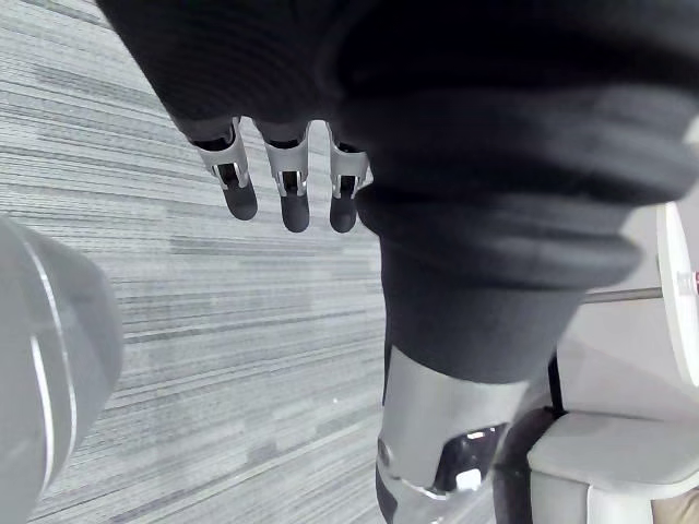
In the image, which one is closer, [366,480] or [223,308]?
[223,308]

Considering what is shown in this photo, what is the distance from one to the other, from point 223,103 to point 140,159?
0.582m

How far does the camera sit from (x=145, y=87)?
1.826ft

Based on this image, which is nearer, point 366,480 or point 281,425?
point 281,425

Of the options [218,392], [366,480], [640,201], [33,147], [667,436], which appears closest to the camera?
[640,201]

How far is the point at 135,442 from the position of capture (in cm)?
50.9

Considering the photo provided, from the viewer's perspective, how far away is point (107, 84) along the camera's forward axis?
518 mm

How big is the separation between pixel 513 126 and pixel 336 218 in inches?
4.94

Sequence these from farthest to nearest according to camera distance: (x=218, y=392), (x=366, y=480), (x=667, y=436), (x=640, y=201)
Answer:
(x=667, y=436) → (x=366, y=480) → (x=218, y=392) → (x=640, y=201)

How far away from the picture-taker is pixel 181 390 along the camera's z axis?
21.95 inches

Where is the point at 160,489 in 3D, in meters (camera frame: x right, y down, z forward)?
(-0.316, 0.349, 0.524)

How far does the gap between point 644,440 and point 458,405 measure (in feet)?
4.560

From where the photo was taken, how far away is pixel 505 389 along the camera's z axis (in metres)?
0.071

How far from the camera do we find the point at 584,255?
0.179 ft

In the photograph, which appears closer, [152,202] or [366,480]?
[152,202]

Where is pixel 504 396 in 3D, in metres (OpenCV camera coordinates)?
(0.033, 0.028, 0.073)

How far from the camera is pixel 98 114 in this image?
0.508 metres

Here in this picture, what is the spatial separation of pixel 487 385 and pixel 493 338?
1.3 cm

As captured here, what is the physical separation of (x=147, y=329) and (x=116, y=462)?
199 millimetres

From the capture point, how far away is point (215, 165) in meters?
0.137

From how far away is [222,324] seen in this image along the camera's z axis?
610 mm

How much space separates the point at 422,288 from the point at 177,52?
65mm

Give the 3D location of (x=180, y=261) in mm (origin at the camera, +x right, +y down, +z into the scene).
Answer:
(-306, -18, 570)
